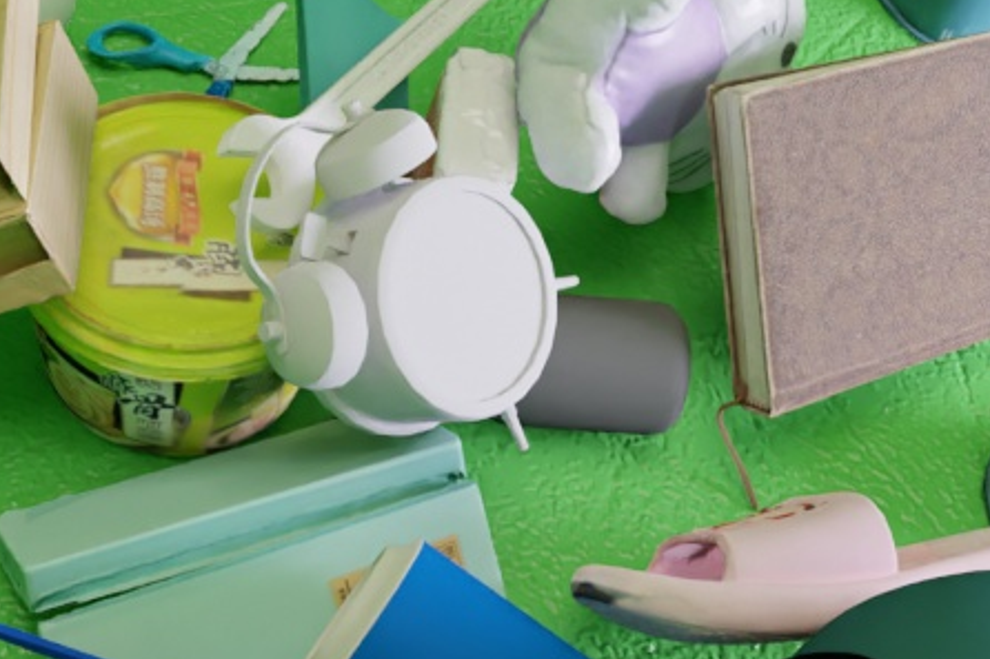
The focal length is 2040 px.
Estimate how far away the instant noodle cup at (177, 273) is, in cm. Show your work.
Edges: (168, 92), (168, 456)
Real size ≈ 15.4 cm
Apparent size = 456 - 92 = 364 px
Distance = focal length * real size / apparent size = 2040 * 15.4 / 364 = 86.3 cm
